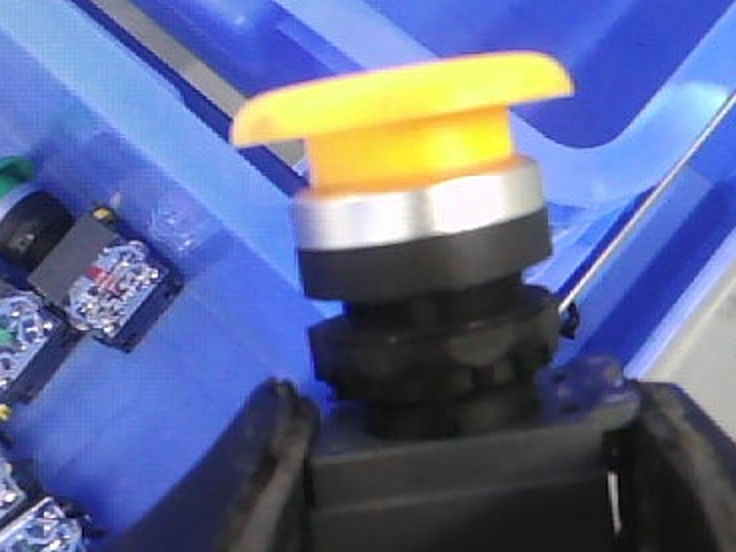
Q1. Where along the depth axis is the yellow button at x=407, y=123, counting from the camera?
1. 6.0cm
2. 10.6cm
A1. 2.

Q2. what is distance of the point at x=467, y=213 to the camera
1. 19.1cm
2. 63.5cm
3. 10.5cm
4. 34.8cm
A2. 3.

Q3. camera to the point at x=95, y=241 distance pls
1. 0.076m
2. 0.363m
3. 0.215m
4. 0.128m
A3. 2.

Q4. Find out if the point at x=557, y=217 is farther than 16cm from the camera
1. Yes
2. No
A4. 1.

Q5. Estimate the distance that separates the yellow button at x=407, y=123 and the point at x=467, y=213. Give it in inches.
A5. 0.5in.

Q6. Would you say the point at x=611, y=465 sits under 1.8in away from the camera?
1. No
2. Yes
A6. 1.

